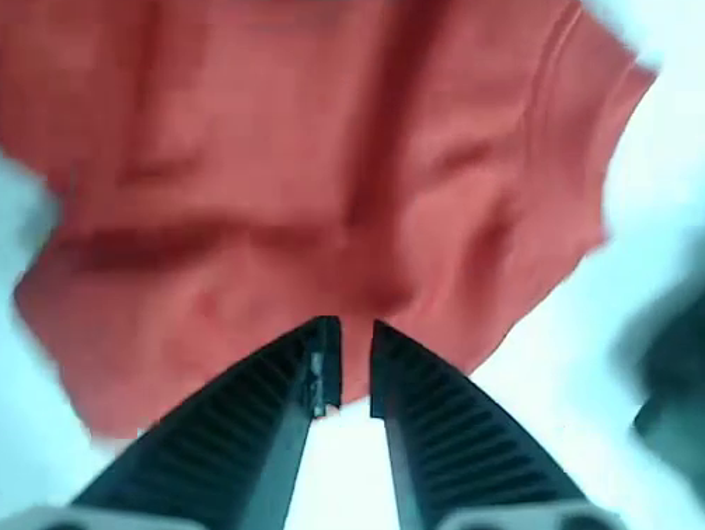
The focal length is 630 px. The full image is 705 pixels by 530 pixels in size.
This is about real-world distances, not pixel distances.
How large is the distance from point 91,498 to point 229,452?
0.019m

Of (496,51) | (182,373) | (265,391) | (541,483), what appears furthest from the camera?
(182,373)

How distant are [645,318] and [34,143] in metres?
0.200

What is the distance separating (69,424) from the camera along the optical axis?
0.239 meters

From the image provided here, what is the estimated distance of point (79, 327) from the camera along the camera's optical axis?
20.7 centimetres

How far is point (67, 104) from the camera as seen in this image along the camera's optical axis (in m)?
0.185

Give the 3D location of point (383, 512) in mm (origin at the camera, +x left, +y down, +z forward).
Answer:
(-12, 97, 251)

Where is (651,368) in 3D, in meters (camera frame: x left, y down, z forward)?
(-0.098, 0.034, 0.205)

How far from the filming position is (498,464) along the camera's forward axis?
91 mm

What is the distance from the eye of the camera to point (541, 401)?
0.741 ft

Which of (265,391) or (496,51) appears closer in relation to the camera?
(265,391)

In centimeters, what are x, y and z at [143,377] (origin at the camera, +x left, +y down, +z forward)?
(6.9, 3.7, 21.4)

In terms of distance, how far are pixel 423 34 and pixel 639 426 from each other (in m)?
0.140

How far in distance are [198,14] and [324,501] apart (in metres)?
0.181

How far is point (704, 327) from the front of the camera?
0.639 feet

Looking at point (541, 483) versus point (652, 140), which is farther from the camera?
point (652, 140)

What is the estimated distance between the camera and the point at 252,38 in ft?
0.588

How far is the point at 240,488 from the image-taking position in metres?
0.087

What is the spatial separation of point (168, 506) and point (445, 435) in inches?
1.62

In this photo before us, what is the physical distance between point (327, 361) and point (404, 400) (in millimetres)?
23

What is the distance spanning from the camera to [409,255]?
20.1 centimetres

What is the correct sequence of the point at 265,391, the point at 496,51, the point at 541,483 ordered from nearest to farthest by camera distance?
the point at 541,483 → the point at 265,391 → the point at 496,51

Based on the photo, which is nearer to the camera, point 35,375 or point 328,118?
point 328,118
